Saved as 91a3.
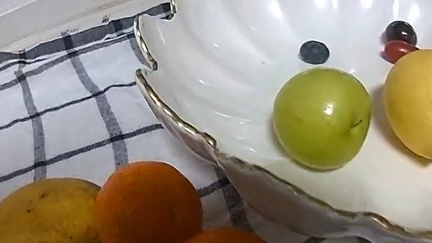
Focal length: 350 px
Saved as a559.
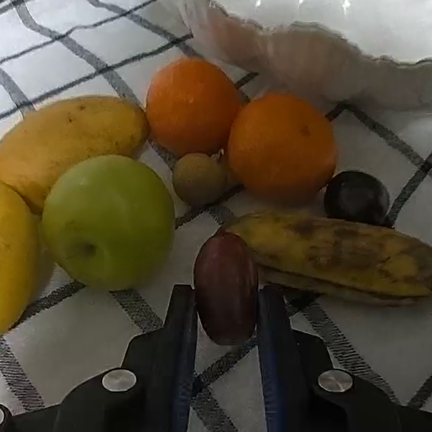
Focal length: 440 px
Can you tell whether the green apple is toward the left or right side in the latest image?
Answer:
Left
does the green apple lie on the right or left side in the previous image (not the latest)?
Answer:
Right
